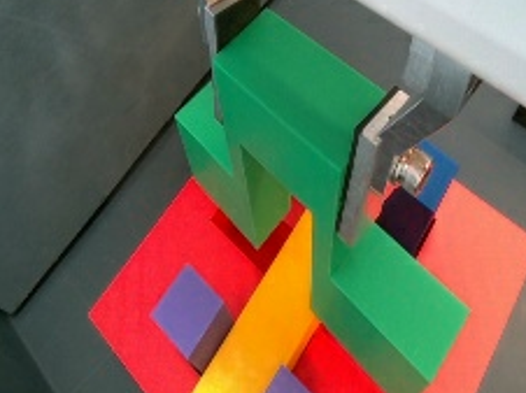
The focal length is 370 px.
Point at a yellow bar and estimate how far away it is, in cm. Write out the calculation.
Pixel: (278, 322)
Opposite edges: (237, 322), (298, 356)
Size in the image = √((298 − 237)² + (356 − 322)²) = 70 px
True size ≈ 3.9 cm
Depth = focal length × true size / size in the image = 370 × 3.9 / 70 = 20.6 cm
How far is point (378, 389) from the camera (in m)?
0.228
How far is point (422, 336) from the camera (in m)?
0.156
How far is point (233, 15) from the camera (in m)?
0.146
